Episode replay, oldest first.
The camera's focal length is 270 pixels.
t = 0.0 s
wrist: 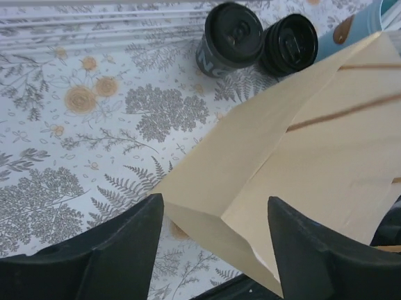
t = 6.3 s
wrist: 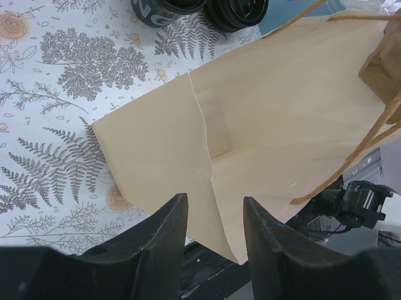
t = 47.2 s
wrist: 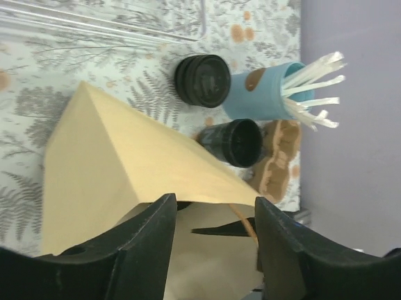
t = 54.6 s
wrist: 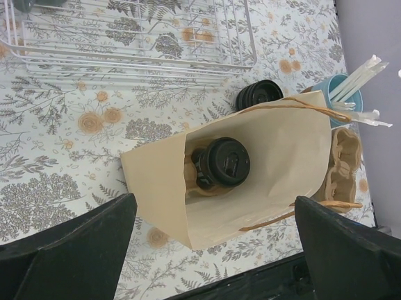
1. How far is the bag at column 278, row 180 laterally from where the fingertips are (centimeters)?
right: 9.5 cm
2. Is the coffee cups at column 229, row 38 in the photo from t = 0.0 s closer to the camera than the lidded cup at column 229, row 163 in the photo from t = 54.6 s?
yes
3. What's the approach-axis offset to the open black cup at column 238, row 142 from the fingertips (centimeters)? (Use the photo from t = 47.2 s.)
29.1 cm
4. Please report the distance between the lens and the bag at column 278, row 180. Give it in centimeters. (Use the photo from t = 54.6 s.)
42.0 cm
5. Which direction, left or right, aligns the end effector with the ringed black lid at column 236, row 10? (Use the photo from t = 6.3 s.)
right
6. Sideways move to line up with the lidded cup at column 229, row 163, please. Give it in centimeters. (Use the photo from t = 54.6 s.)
right: 2.1 cm
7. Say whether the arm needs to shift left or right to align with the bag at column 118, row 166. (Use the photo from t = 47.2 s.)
left
